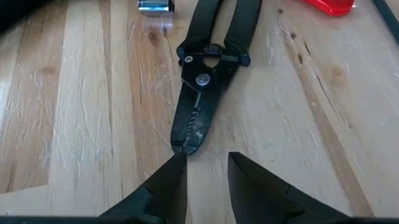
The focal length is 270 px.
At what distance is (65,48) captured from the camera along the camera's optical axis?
219 mm

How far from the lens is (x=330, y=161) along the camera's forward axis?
144 mm

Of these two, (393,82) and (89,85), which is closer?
(393,82)

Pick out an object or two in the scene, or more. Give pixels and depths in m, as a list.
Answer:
- pliers [206, 92]: 0.166 m

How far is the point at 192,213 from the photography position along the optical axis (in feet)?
0.459

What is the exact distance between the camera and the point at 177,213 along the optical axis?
7.1 centimetres

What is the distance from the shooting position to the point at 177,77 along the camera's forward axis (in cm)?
18.7

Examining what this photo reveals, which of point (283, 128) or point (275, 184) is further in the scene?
point (283, 128)

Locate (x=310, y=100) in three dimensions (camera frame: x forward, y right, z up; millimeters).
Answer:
(163, 67, 7)

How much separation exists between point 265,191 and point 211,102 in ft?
0.317

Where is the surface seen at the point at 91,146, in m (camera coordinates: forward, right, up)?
(0.168, -0.071, -0.023)

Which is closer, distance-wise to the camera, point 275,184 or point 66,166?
point 275,184

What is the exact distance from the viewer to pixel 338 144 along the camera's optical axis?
148 millimetres

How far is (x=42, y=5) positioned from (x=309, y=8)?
0.244 meters

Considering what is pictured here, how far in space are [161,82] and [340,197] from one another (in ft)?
0.420

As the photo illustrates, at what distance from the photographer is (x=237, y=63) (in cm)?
17.7

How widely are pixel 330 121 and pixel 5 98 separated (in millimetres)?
234

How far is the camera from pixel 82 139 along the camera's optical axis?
0.172 metres
